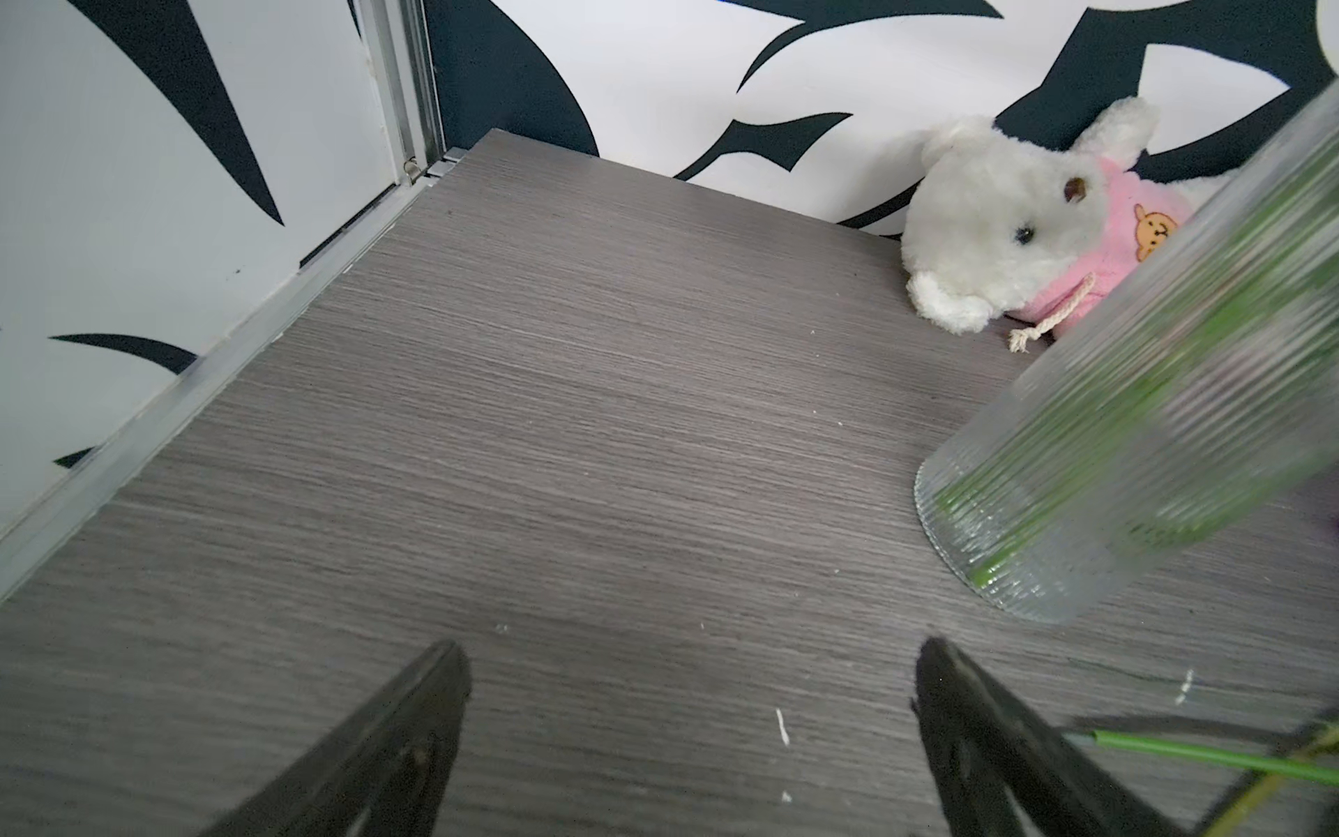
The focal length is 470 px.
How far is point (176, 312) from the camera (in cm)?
24.9
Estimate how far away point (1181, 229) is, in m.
0.15
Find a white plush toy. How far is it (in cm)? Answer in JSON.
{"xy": [1034, 224], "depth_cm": 30.4}
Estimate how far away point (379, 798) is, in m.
0.08
